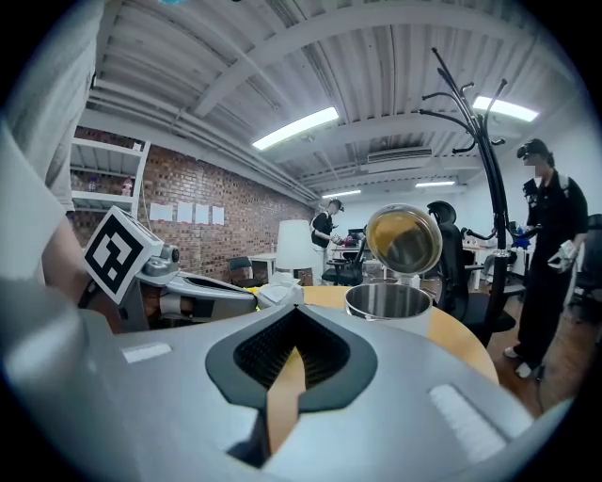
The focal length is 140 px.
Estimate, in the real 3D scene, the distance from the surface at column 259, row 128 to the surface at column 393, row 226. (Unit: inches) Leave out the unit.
108.8
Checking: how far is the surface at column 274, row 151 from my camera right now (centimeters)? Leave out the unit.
261.4
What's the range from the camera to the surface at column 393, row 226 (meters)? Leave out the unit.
0.215
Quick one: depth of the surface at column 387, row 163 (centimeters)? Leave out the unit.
260.3
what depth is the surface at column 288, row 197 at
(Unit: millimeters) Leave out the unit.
4192
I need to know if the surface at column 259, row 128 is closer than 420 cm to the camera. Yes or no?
Yes
